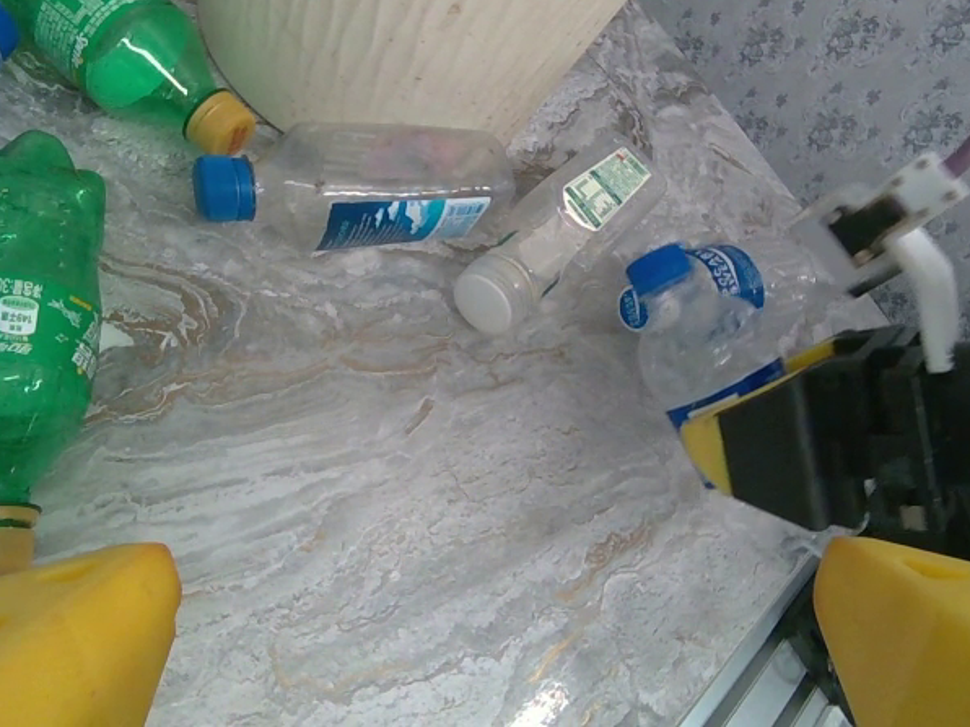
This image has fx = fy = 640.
[request] If the wrist turned the camera toward the yellow cap near <222, 124>, would it be turning right or left?
[reply] left
[request] Suppose a sheet of paper hides the photo's left half. Would most of the yellow cap near <222, 124> be hidden?
[reply] yes
[request] Which half of a mirrored copy of this photo contains the green bottle near <30, 210>, right or left?
[reply] right
